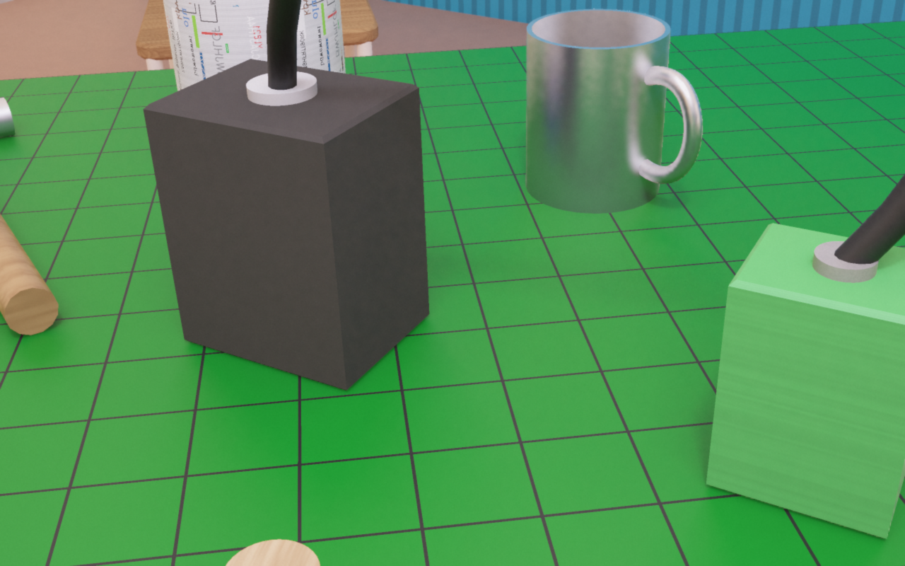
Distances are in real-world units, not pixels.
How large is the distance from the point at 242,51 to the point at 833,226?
334 millimetres

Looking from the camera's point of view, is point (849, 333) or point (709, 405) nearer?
point (849, 333)

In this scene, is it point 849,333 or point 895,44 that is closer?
point 849,333

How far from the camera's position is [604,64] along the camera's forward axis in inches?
22.60

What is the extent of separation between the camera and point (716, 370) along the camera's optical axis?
47.4 centimetres

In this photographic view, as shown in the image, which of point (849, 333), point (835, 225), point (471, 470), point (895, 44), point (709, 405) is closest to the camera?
point (849, 333)

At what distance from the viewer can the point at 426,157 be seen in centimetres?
69.9

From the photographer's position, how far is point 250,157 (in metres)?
0.432

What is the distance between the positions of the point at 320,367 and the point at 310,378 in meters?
0.010

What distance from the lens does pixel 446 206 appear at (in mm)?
631

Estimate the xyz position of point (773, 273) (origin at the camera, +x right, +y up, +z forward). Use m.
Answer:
(0.110, 0.003, 0.365)

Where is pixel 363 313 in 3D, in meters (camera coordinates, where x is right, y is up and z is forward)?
(-0.039, -0.013, 0.464)

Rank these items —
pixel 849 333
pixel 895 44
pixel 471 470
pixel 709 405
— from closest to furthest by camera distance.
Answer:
pixel 849 333
pixel 471 470
pixel 709 405
pixel 895 44

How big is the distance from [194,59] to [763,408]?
318 millimetres

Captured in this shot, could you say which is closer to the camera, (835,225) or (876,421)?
(876,421)

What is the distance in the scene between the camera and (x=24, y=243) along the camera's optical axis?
1.987ft

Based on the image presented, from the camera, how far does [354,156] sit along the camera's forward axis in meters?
0.431

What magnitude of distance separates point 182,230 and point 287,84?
0.274 feet

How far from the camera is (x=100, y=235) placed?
61.2 centimetres

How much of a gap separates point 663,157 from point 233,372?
0.334 m

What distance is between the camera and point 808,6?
3031 mm

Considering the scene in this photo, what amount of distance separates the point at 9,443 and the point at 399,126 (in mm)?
210

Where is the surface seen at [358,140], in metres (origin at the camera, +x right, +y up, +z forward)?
(-0.038, 0.058, 0.431)
